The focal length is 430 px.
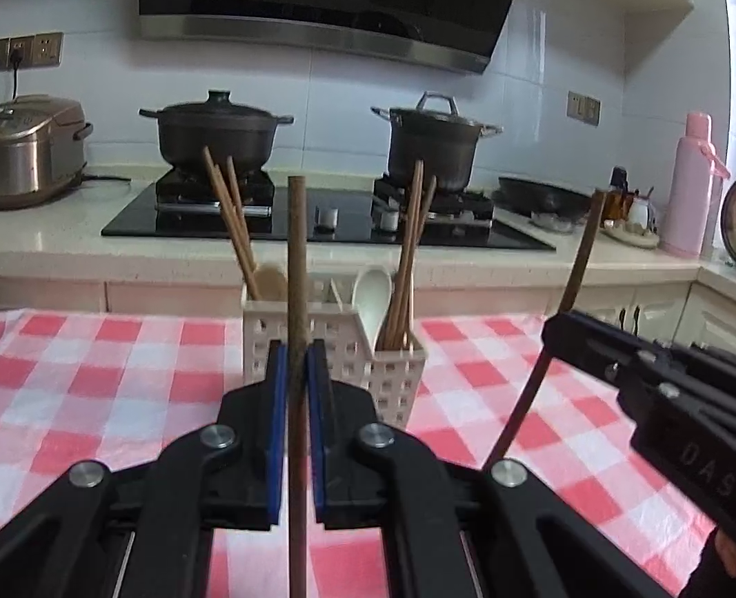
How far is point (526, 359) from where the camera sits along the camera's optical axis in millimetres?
568

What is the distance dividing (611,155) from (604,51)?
39.4 cm

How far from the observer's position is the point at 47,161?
60.0 centimetres

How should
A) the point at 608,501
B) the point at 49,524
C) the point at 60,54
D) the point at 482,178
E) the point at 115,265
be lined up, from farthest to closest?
the point at 482,178
the point at 60,54
the point at 115,265
the point at 608,501
the point at 49,524

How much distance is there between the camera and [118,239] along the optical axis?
513 mm

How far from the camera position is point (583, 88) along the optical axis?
1236mm

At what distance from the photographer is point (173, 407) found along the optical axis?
0.376 metres

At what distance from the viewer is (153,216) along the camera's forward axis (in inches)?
24.33

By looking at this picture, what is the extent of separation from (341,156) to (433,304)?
61.6 centimetres

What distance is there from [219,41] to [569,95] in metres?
1.134

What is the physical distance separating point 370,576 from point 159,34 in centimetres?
105.7

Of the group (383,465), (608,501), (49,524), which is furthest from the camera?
(608,501)

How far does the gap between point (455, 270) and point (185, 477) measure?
0.579m

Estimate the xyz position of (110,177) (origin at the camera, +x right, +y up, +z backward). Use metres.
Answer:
(-0.623, 0.288, -0.872)

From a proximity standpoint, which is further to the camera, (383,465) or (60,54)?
(60,54)

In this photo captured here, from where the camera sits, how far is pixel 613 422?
1.442 feet

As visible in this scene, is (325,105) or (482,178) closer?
(325,105)

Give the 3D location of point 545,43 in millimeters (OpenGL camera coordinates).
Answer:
(621, 799, -1131)

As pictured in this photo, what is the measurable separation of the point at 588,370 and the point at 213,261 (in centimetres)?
46.1

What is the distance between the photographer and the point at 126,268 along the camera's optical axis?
18.78 inches

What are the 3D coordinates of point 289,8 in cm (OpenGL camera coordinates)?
(-15.6, 64.9, -78.4)

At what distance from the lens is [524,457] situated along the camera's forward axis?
38.3 cm

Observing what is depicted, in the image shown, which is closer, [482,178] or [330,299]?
[330,299]
